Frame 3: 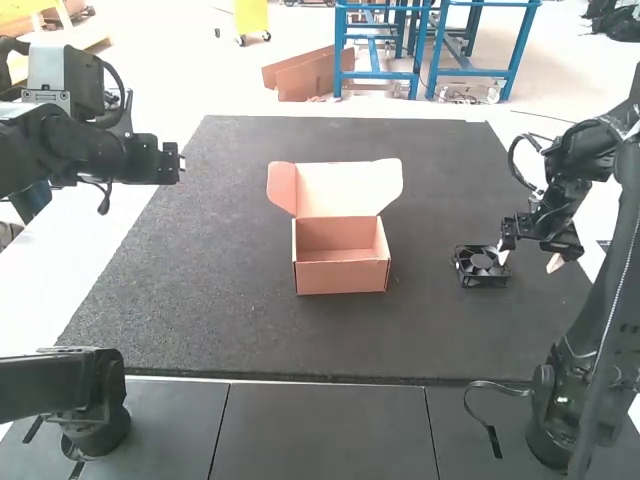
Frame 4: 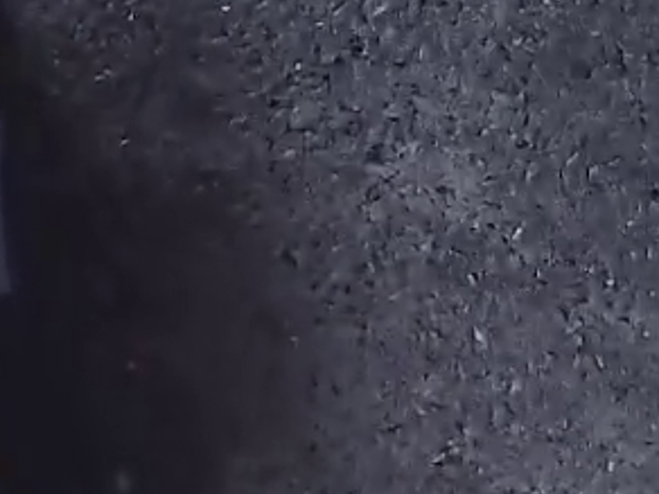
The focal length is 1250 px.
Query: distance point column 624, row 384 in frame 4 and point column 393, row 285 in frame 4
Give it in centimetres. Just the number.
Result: 2.9
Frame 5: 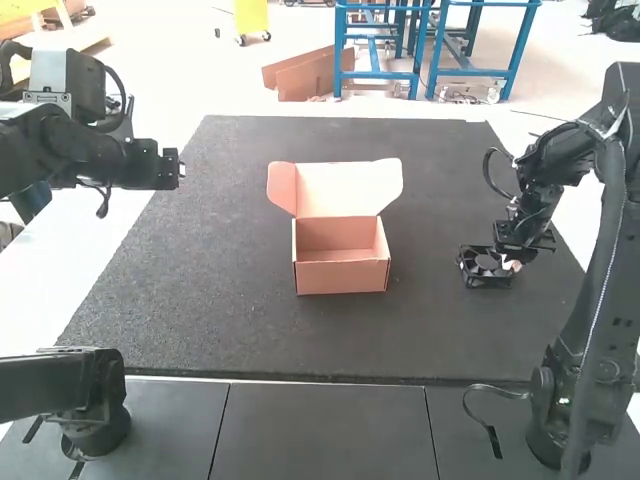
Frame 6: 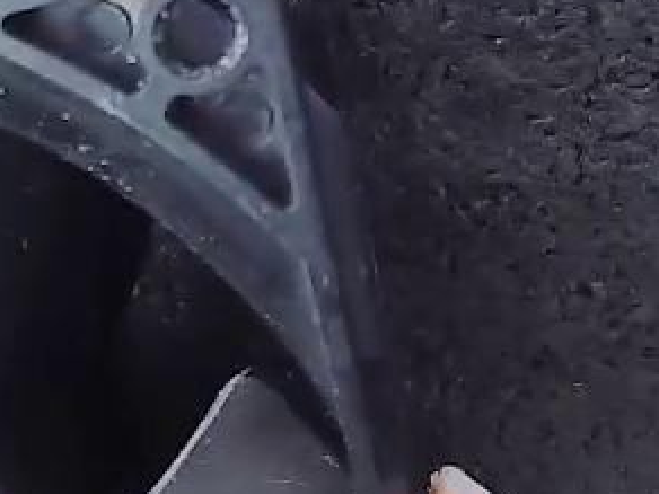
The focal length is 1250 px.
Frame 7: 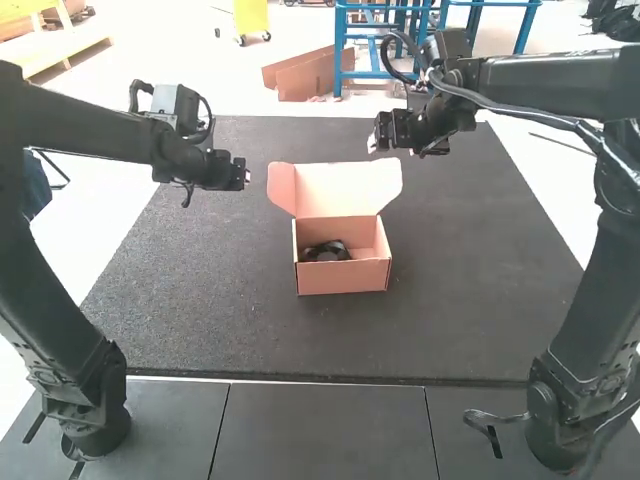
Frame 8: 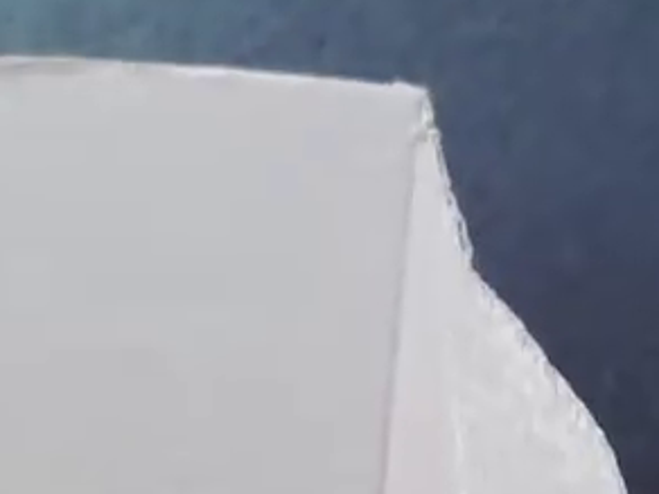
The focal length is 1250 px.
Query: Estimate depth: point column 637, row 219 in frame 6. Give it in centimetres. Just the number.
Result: 10.6
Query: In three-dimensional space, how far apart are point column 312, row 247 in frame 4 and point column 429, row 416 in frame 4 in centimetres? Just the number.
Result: 2.4
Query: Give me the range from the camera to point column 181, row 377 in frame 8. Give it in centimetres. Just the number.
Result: 21.3
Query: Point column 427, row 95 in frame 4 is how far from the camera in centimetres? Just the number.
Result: 13.0
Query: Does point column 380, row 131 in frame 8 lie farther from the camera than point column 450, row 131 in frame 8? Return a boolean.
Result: False
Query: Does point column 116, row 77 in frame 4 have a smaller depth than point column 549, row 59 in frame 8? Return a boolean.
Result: True
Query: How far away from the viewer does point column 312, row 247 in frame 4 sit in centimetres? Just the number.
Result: 13.6
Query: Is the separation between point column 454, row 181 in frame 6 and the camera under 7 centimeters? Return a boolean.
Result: False
